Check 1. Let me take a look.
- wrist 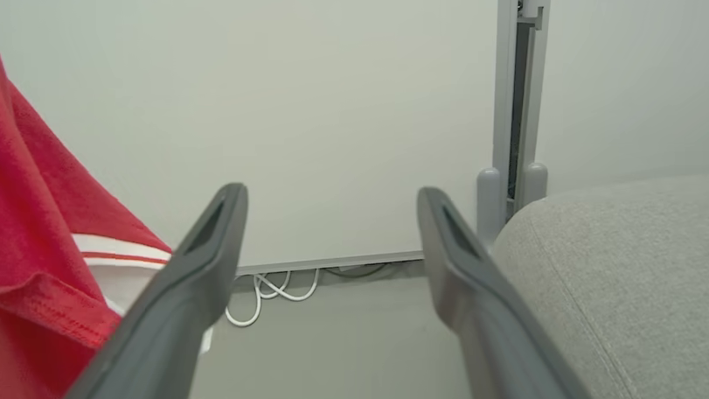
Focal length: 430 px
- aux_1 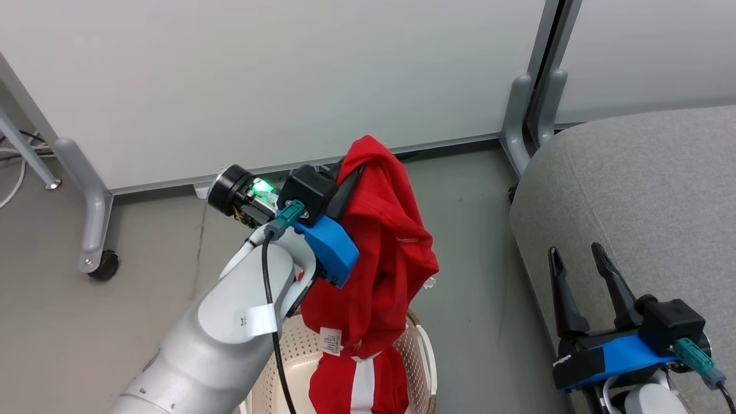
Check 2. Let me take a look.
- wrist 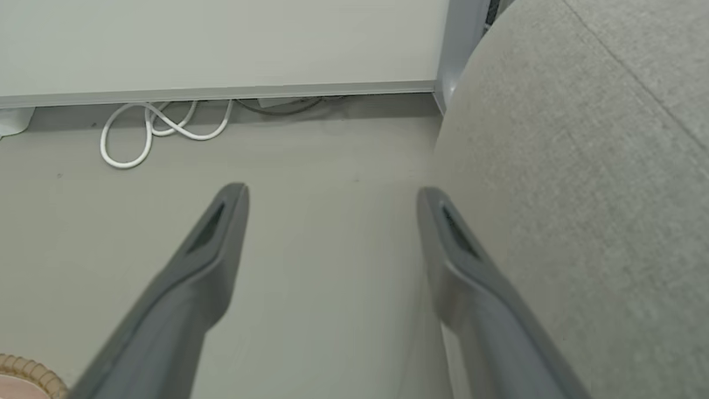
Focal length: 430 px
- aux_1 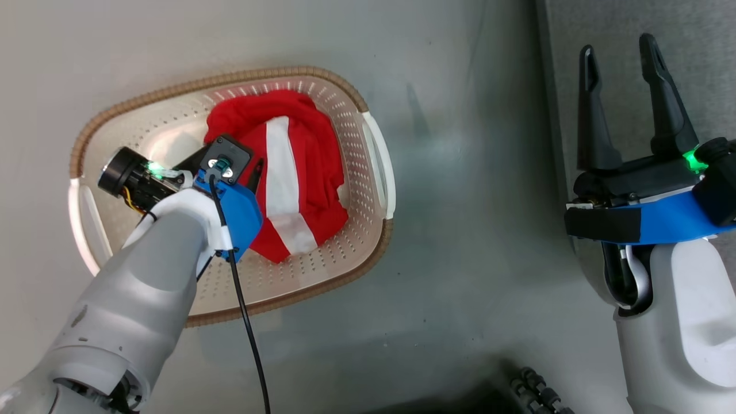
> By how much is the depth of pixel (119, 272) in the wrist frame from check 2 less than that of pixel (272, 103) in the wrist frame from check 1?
208 mm
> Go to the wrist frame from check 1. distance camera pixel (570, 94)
approx. 702 mm
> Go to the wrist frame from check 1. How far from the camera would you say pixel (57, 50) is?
approx. 646 mm
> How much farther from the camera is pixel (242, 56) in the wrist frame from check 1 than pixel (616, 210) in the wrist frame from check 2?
510 mm
